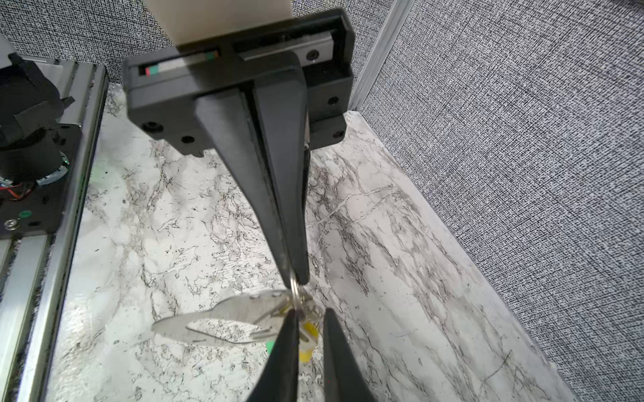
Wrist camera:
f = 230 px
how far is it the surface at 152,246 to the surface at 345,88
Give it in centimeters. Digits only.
33.6
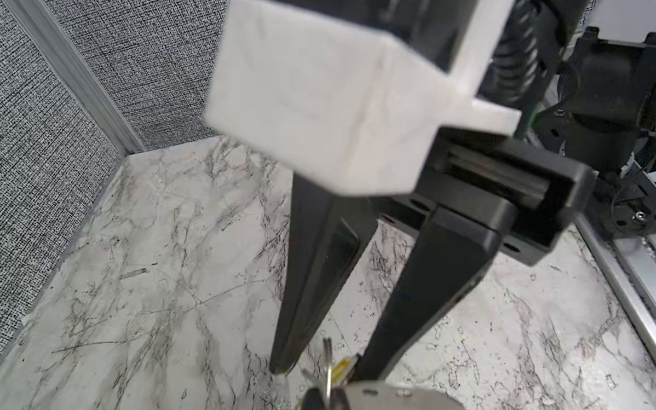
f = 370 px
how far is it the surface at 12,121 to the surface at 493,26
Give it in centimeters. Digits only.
73.5
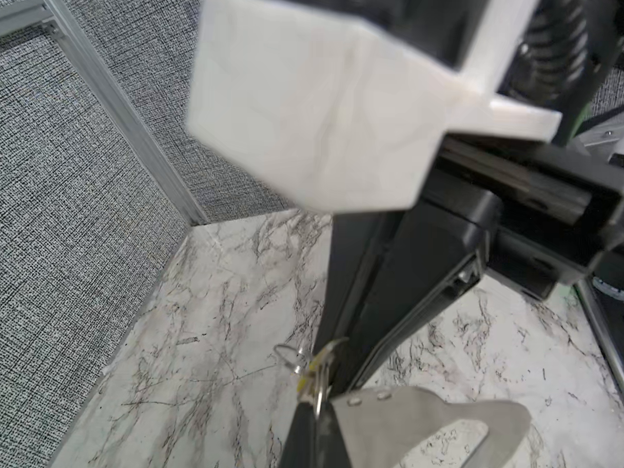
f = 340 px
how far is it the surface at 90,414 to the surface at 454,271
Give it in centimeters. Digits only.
64.2
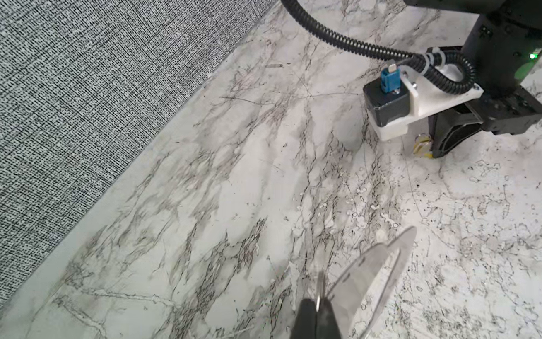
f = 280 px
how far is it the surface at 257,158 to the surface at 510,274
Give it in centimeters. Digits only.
33.1
